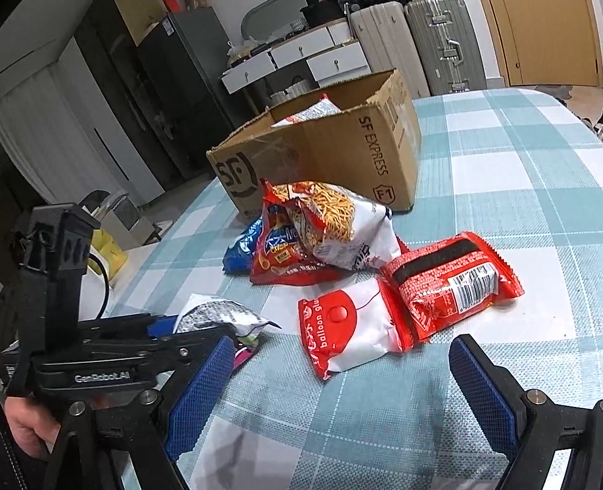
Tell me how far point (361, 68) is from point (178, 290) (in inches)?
64.14

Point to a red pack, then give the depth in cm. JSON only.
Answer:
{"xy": [450, 288], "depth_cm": 13.5}

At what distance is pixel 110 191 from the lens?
2.609m

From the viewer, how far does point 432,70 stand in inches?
49.84

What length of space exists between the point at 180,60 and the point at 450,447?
7.453 ft

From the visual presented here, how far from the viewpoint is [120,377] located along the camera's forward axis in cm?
13.4

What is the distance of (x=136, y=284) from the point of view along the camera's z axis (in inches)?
15.99

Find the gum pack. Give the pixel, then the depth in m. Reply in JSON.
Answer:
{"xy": [352, 330], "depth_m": 0.150}

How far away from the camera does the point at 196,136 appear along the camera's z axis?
211.3 cm

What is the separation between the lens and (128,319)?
0.682 feet

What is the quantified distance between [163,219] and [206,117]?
0.958m

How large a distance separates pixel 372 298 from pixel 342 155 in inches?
4.57

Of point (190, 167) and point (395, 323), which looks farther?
point (190, 167)

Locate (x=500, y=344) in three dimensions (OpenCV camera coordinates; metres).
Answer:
(0.104, 0.053, 0.118)

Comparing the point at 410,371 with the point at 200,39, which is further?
the point at 200,39

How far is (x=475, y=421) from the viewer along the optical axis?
98 mm

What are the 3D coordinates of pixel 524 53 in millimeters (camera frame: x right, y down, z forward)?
(1450, -1383, 1176)

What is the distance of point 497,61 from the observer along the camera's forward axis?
4.379 feet

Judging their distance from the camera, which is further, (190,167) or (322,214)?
(190,167)
